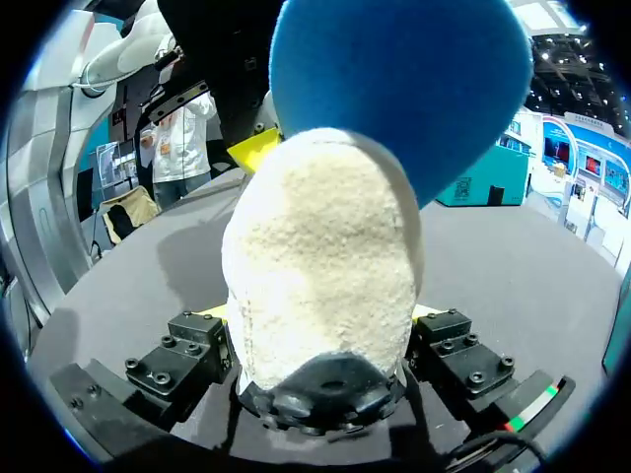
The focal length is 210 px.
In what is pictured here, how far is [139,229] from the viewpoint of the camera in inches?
12.13

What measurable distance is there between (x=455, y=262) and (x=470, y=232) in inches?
4.10

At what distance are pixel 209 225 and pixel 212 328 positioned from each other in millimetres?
285

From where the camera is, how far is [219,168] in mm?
2393

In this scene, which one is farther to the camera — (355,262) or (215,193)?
(215,193)

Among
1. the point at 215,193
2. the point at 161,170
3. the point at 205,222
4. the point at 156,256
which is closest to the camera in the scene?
the point at 156,256

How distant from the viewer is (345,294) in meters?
0.052

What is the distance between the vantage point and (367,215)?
5.0cm

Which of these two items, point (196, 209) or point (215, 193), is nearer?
point (196, 209)

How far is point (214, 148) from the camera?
2286 millimetres

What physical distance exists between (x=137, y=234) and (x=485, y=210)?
2.284 feet

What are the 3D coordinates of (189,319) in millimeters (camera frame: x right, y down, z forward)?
(-54, 39, 70)

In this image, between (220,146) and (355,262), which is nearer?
(355,262)

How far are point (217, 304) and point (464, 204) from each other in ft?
1.460

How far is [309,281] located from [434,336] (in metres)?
0.055

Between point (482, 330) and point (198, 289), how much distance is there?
250mm

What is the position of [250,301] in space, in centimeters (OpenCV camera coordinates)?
(-1.8, 2.0, 5.3)

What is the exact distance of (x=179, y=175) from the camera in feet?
3.154

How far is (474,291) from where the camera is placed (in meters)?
0.149

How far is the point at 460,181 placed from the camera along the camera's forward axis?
0.326 m

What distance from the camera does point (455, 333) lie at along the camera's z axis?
0.062 m

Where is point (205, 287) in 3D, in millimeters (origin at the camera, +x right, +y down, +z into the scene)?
(-108, 57, 174)

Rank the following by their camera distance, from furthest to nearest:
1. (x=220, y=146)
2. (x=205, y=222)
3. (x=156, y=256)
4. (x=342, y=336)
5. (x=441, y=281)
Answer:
(x=220, y=146) → (x=205, y=222) → (x=156, y=256) → (x=441, y=281) → (x=342, y=336)
